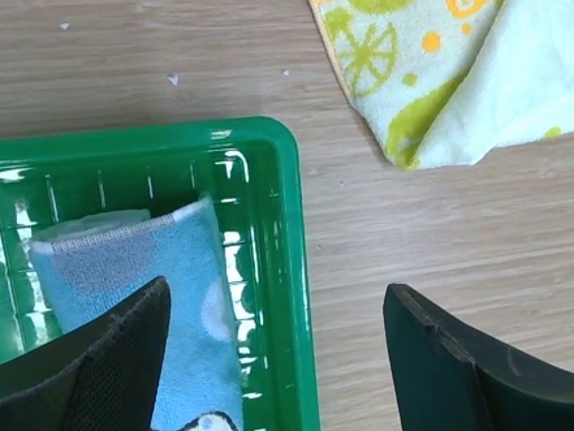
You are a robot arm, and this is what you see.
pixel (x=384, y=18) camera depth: 31.1 cm
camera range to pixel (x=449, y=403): 9.1 cm
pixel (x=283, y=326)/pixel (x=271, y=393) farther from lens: pixel (x=271, y=393)
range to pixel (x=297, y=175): 25.6 cm
